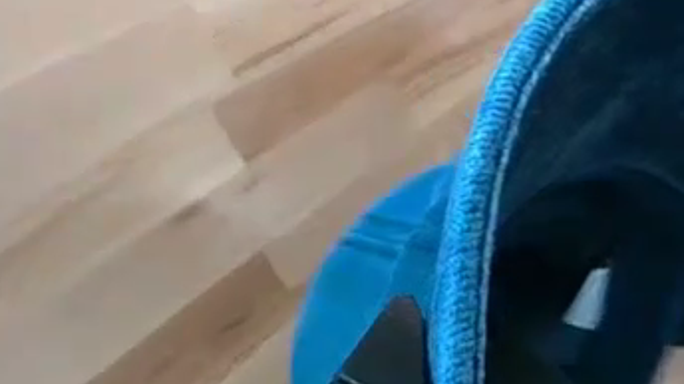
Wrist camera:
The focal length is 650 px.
Question: Which is closest to the camera between the surface at (299, 26) and the surface at (8, 166)?
Answer: The surface at (8, 166).

Question: If I'm looking through this camera, how far away is the surface at (285, 225)?
Answer: About 38.0 cm.

Question: the surface at (287, 30) further from lens than the surface at (50, 68)
Answer: Yes.

